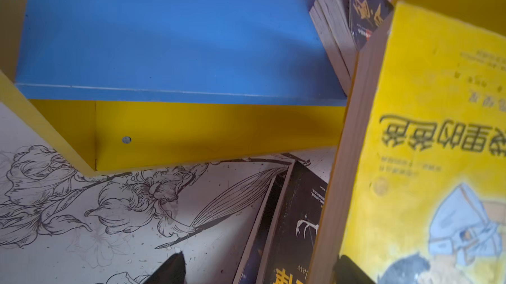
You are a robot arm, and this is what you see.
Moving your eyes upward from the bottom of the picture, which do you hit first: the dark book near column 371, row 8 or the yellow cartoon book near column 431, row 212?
The yellow cartoon book.

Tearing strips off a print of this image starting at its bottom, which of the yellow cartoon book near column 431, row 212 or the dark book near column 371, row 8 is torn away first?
The yellow cartoon book.

